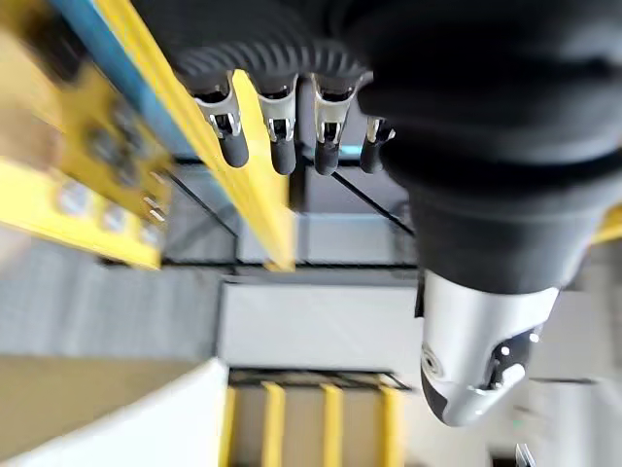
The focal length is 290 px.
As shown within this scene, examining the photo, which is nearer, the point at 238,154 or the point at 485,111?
the point at 485,111

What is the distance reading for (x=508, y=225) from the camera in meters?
0.070

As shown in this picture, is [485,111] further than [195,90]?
No

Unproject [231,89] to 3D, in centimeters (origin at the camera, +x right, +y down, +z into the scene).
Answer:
(-3.2, -5.5, 10.5)

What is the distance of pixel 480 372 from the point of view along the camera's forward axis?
0.133 metres

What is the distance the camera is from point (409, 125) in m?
0.062

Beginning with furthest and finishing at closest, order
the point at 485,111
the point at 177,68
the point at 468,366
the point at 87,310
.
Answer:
the point at 87,310 > the point at 468,366 > the point at 177,68 > the point at 485,111

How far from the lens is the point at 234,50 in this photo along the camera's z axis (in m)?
0.067

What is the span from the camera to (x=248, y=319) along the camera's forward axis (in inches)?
83.02

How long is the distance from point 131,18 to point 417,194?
0.814 feet

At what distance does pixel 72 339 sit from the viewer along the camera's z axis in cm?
94.8

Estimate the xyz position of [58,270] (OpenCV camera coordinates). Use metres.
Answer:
(-0.804, 0.086, 0.904)

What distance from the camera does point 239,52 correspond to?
6.7 cm

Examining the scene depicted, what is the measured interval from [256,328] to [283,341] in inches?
8.44

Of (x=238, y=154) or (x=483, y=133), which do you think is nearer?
(x=483, y=133)

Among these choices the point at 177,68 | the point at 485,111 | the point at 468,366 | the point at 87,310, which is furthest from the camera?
the point at 87,310

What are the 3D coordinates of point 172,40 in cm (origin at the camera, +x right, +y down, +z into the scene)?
(-3.4, -4.7, 6.8)

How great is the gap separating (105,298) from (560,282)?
4.312ft

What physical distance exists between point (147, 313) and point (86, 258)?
1.332ft

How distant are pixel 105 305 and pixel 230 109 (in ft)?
4.074

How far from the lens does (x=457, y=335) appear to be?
0.404 feet

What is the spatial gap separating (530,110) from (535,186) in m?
0.019

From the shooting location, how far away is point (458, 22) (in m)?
0.043
